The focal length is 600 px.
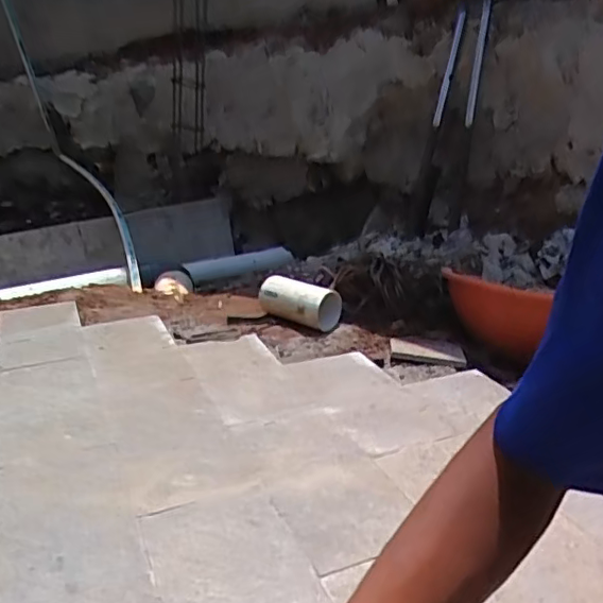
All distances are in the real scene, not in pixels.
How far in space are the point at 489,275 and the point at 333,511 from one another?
1007mm

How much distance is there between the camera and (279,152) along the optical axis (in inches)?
94.79

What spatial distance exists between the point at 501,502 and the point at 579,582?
320mm

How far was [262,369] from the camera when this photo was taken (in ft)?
3.416

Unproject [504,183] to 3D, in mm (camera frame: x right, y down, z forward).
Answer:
(572, -333, 1689)

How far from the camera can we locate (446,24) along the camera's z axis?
1839 millimetres

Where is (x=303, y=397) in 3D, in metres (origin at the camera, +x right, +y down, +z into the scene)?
(0.003, 0.152, 0.951)

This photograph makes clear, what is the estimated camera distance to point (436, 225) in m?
1.851

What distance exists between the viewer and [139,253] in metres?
2.477

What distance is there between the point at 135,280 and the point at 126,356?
698 millimetres

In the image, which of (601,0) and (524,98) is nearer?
(601,0)

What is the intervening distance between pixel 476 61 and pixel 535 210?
0.480 metres

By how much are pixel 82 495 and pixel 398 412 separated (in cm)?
46.3

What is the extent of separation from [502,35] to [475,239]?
1.869 feet

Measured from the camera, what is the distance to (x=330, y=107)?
1.980 metres

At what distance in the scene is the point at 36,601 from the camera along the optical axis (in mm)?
584

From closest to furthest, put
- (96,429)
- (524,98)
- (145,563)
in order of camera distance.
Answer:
(145,563) → (96,429) → (524,98)

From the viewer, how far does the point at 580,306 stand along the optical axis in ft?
0.911

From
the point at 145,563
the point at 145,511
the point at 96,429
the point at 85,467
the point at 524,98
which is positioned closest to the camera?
the point at 145,563

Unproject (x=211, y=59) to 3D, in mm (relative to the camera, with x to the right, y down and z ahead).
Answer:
(-402, -1081, 2687)

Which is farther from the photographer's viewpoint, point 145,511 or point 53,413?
point 53,413

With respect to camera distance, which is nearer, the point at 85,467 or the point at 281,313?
the point at 85,467

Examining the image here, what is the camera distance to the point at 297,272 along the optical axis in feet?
5.767
